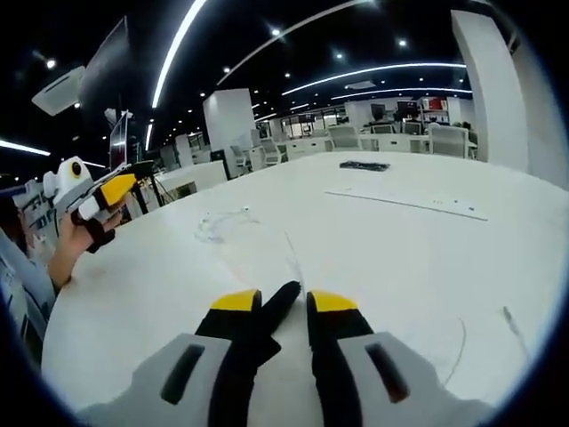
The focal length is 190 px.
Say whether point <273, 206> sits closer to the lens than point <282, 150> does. yes
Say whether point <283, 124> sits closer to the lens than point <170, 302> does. no
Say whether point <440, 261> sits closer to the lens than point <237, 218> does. yes
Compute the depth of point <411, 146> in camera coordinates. That's 176.5 cm.
